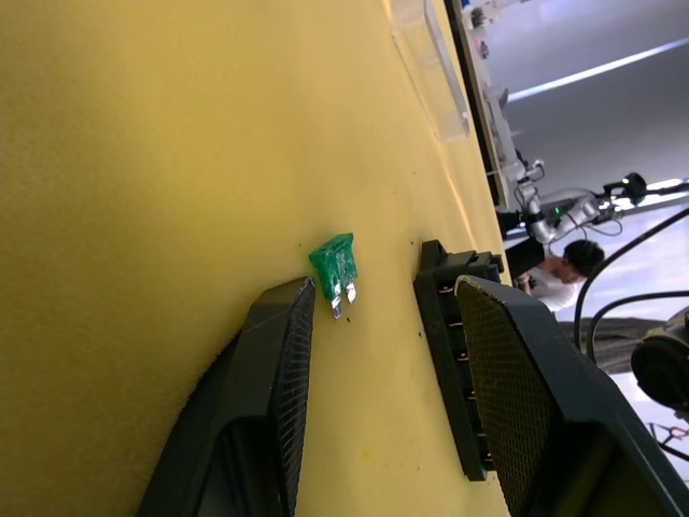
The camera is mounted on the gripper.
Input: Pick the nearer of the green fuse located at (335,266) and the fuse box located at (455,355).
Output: the green fuse
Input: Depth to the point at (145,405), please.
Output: 63 mm
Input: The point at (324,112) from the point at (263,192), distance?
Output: 54 mm
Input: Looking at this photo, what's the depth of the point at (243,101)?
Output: 103 mm
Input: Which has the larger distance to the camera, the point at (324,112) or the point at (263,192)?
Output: the point at (324,112)
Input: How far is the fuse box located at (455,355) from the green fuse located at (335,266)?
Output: 85 mm
